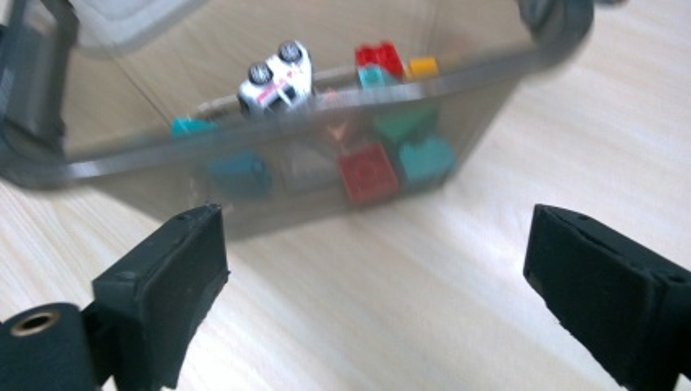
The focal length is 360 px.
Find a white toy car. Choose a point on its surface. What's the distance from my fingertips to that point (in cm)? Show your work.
Where the fingertips would meet: pixel (372, 216), depth ≈ 11.2 cm
White toy car: pixel (277, 88), depth ≈ 24.1 cm
Forward = object depth - fingertip depth = 24.1 - 11.2 = 12.9 cm
Right of the fingertips ≈ -5.4 cm
Down from the fingertips ≈ -7.9 cm
Straight-line distance = sqrt(forward^2 + right^2 + down^2) = sqrt(12.9^2 + (-5.4)^2 + (-7.9)^2) = 16.1 cm
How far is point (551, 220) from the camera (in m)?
0.085
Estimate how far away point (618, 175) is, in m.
0.246
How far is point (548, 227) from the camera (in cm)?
8.6
